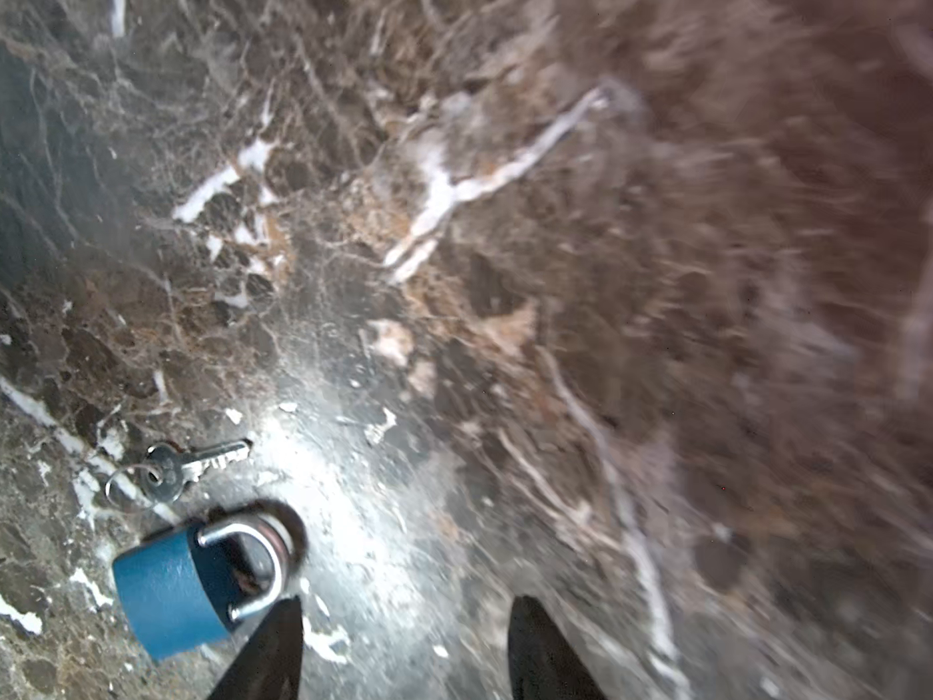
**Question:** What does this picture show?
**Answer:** A blue padlock and a silver key on a ring lie on a brown marbled surface with white veins, with the dark tips of a gripper at the bottom edge.

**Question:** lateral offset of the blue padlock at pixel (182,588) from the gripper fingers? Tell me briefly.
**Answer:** Estimate: 7.0 cm left.

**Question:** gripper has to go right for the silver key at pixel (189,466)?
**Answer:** no

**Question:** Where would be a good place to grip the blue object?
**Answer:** Across its solid blue body

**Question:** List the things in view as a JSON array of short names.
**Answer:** ["blue padlock", "silver key", "key ring", "marbled surface", "gripper fingers"]

